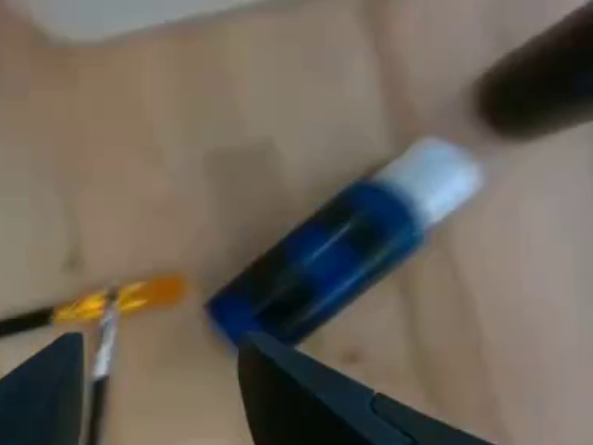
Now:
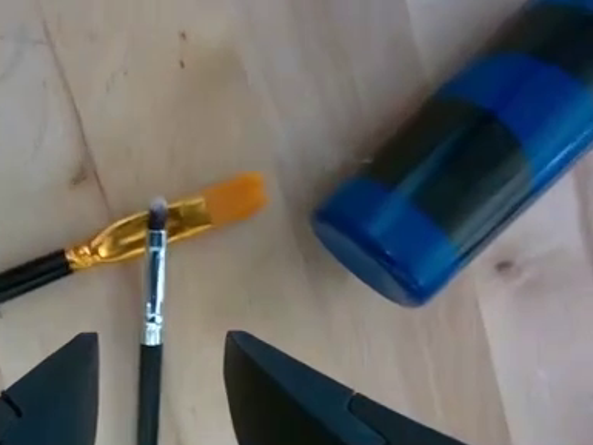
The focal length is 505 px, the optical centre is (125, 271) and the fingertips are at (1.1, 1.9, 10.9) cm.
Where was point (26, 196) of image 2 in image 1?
[38, 271]
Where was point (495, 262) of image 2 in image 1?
[345, 354]
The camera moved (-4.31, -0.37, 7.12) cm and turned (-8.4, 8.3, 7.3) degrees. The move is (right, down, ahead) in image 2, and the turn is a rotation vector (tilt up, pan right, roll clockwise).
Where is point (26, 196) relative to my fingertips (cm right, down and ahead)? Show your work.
In image 1: (38, 271)
Lens distortion: small
Corrected for the turn = (38, 271) rotated by (8.4, -8.3, -7.3) degrees = (-45, 212)
Disparity in x = -45 - 26 = -71 px
Pixels from centre = -45 - 125 = -170 px
Depth = (focal length * move right - pixels from centre * move ahead) / disparity = (505 * (-4.31) - (-170) * 7.12) / (-71) = (-2176.55 - (-1210.4)) / (-71) = -966.15 / (-71) = 13.6 cm
Right of the camera = (x - centre x) * depth / focal length = (26 - 125) * 13.6 / 505 = -2.7 cm
Down from the camera = (y - centre y) * depth / focal length = (196 - 271) * 13.6 / 505 = -2.0 cm
Offset = (right, down, depth) - fingertips = (-2.7, -2.0, 13.6) - (1.1, 1.9, 10.9) = (-3.8, -3.9, 2.7) cm
Between the fingers? no
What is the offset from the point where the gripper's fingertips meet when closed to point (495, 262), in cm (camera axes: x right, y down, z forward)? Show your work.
In image 1: (345, 354)
Lens distortion: small
Corrected for the turn = (345, 354) rotated by (8.4, -8.3, -7.3) degrees = (265, 255)
Disparity in x = 265 - 495 = -230 px
Pixels from centre = 265 - 125 = 140 px
Depth = (focal length * move right - pixels from centre * move ahead) / disparity = (505 * (-4.31) - 140 * 7.12) / (-230) = (-2176.55 - 996.8) / (-230) = -3173.35 / (-230) = 13.8 cm
Right of the camera ≈ 10.3 cm
Down from the camera ≈ -0.2 cm
Offset = (right, down, depth) - fingertips = (10.3, -0.2, 13.8) - (1.1, 1.9, 10.9) = (9.2, -2.1, 2.9) cm
Between the fingers? no
